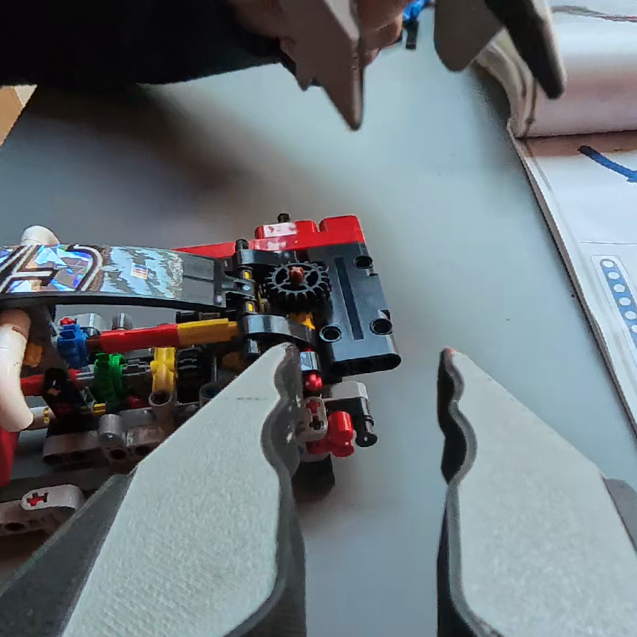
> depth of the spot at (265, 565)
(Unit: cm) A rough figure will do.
From where the picture was taken, the spot at (265, 565) is about 7 cm away.
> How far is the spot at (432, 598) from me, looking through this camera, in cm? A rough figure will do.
The spot at (432, 598) lies at roughly 16 cm from the camera.
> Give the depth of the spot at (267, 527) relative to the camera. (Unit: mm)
The camera sees the spot at (267, 527) at a depth of 81 mm.
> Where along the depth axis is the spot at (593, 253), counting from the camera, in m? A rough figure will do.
The distance between the lens and the spot at (593, 253) is 0.28 m.
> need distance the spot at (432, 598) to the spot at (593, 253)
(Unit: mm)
The real-world distance between the spot at (432, 598) and the spot at (593, 253) is approximately 186 mm.
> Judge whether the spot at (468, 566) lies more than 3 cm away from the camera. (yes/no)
Yes
